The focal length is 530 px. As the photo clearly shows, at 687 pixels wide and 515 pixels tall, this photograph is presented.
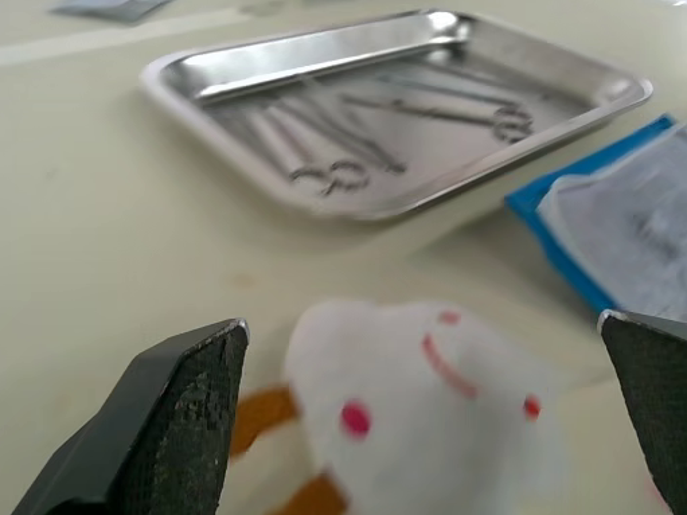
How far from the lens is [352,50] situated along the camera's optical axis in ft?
1.307

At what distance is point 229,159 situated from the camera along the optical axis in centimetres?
25.5

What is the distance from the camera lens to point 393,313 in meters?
0.154

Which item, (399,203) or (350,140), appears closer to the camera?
(399,203)

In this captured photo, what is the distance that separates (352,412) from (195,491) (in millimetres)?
58

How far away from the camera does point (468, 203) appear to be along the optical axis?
0.266m

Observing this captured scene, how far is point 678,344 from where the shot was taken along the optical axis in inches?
2.96

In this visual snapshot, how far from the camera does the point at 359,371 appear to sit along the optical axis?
0.138 meters

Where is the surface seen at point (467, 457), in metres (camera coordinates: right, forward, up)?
(0.029, 0.123, -0.048)

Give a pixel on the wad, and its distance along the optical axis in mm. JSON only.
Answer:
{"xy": [414, 422], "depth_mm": 126}

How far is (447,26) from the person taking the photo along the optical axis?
0.445 metres

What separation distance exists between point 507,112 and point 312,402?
28.9 cm

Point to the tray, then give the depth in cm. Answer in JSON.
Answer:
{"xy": [174, 84], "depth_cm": 32.9}

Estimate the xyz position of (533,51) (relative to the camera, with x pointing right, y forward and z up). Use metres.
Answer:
(0.146, 0.406, 0.159)

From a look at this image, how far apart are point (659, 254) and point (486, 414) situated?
0.145 m

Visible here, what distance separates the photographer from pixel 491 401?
5.28 inches

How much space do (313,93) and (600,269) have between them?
0.234m

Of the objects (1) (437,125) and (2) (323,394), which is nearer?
(2) (323,394)

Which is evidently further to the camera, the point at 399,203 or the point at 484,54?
the point at 484,54
